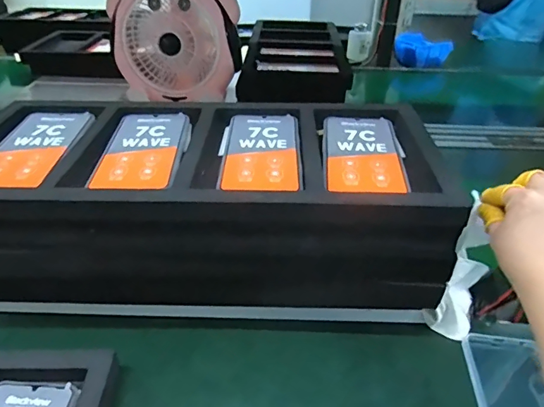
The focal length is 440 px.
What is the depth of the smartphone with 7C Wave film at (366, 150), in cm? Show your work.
Opposite edges: (323, 154), (402, 154)
True size ≈ 8.2 cm
Size in pixels = 402 - 323 = 79 px
Distance from the camera = focal length × true size / size in pixels = 440 × 8.2 / 79 = 45.7 cm
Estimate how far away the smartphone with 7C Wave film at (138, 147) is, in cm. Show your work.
Opposite edges: (87, 187), (187, 116)
True size ≈ 12.9 cm
Size in pixels = √((187 - 87)² + (187 - 116)²) = 123 px
Distance from the camera = focal length × true size / size in pixels = 440 × 12.9 / 123 = 46.1 cm
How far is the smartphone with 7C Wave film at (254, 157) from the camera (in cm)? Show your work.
Opposite edges: (220, 170), (300, 170)
True size ≈ 8.4 cm
Size in pixels = 300 - 220 = 80 px
Distance from the camera = focal length × true size / size in pixels = 440 × 8.4 / 80 = 46.2 cm
